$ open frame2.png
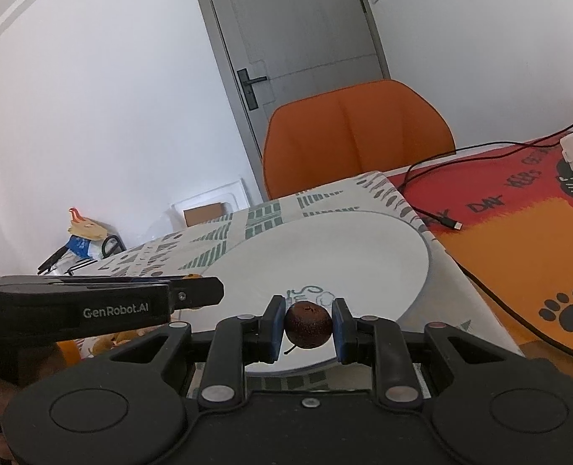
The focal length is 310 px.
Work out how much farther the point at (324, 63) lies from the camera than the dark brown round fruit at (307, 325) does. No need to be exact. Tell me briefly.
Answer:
Looks like 5 ft.
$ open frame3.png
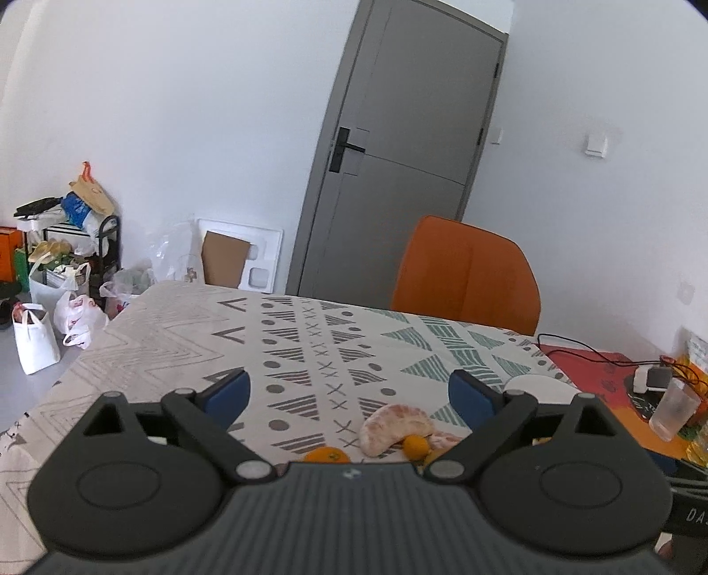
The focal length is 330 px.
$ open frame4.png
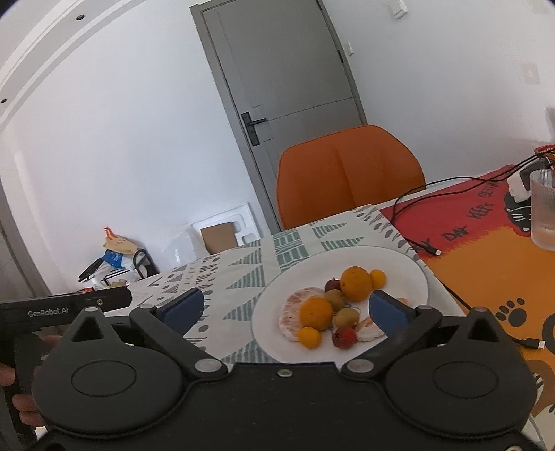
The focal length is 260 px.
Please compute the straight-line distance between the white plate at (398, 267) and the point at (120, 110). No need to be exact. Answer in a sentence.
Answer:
The distance is about 7 ft.
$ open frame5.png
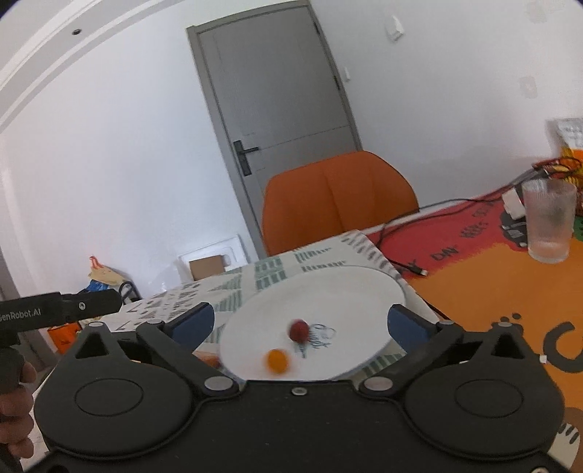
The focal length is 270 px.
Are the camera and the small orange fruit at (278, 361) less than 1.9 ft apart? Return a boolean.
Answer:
True
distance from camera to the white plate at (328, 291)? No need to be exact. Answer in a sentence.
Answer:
The depth is 1 ft.
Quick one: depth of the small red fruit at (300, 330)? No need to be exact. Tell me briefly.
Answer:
1 ft or so.
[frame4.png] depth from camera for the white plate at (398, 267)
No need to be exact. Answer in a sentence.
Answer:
The camera is 1 ft from the white plate at (398, 267).
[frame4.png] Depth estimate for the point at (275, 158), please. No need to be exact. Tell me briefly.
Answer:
About 6 ft from the camera.
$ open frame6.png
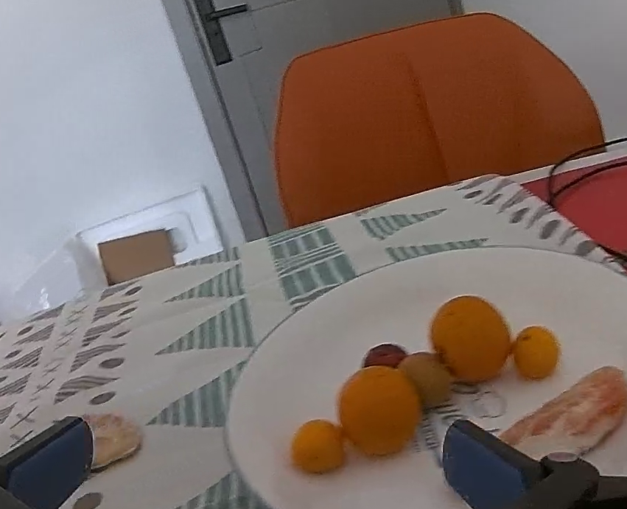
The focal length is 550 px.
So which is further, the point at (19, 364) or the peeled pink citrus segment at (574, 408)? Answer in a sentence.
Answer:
The point at (19, 364) is farther.
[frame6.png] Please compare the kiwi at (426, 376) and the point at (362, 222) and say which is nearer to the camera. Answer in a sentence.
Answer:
The kiwi at (426, 376) is closest.
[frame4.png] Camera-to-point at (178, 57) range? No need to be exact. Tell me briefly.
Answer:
5 ft or so.
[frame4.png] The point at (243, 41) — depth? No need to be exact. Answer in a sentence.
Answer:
Its depth is about 5 ft.
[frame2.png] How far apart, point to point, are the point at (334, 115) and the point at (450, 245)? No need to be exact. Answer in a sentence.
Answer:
It comes to 2 ft.
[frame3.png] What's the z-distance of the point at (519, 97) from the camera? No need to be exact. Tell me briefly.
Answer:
Estimated at 4 ft.
